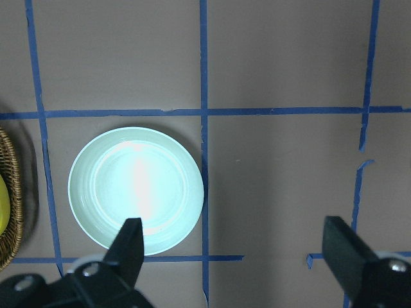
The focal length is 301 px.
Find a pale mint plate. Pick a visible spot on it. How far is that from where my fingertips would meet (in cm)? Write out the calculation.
Where the fingertips would meet: pixel (232, 225), depth ≈ 15.9 cm
Pale mint plate: pixel (135, 189), depth ≈ 45.8 cm
Ahead = object depth - fingertip depth = 45.8 - 15.9 = 29.9 cm
Right of the fingertips ≈ -12.6 cm
Down from the fingertips ≈ 1.7 cm
Distance = sqrt(ahead^2 + right^2 + down^2) = sqrt(29.9^2 + (-12.6)^2 + 1.7^2) = 32.5 cm
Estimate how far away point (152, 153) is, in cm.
44.6
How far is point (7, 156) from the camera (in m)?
0.433
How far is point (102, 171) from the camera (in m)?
0.449
